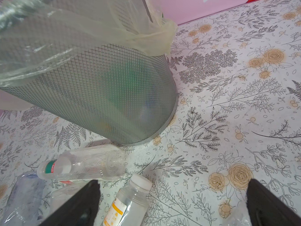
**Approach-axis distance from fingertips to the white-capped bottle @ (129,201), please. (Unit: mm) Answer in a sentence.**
To be level with the white-capped bottle @ (129,201), the gripper must still advance 90 mm.

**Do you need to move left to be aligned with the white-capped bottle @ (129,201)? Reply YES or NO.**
YES

